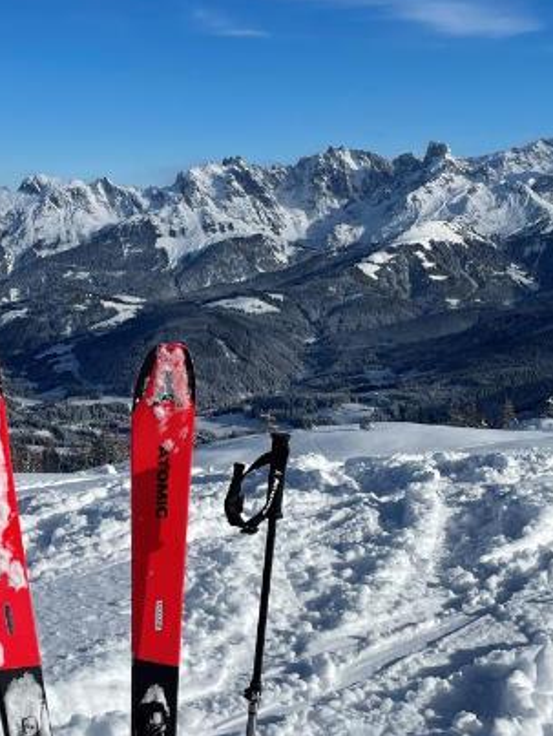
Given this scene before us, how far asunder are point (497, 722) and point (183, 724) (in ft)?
8.88

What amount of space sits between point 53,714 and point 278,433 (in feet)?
15.2

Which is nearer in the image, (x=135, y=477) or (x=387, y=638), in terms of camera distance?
(x=135, y=477)

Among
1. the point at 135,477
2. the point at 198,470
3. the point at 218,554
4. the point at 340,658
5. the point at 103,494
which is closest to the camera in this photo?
the point at 135,477

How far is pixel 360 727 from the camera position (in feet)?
28.9

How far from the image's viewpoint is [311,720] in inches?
351

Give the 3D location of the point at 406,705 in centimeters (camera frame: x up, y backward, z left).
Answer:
(-308, -924, -117)

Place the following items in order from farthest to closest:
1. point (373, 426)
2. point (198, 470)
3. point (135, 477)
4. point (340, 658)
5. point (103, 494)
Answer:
point (373, 426) > point (198, 470) > point (103, 494) > point (340, 658) > point (135, 477)

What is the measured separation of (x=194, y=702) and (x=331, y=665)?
1.54 metres

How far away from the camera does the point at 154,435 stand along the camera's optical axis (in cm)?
586

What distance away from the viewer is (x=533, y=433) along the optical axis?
3193 centimetres

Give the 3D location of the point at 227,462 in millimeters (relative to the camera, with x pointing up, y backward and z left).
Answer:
(-2141, -22138, 1158)

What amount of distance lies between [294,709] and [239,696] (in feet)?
1.76

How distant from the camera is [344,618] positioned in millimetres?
11319

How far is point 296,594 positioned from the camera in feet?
39.8

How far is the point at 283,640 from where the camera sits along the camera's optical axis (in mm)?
10792

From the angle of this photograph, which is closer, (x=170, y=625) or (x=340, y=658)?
(x=170, y=625)

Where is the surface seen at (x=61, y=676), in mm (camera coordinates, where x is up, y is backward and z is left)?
(-3002, -9606, 2124)

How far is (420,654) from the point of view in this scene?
1040cm

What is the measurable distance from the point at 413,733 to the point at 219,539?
234 inches

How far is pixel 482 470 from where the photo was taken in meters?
17.8

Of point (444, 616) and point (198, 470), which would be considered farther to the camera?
point (198, 470)

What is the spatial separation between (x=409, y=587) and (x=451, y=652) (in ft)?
6.44
